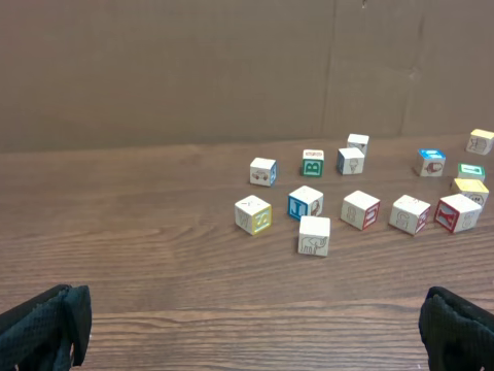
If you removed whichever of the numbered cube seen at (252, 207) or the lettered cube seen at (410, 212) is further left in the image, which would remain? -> the lettered cube
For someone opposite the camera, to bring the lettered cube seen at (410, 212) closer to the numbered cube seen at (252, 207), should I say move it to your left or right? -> right
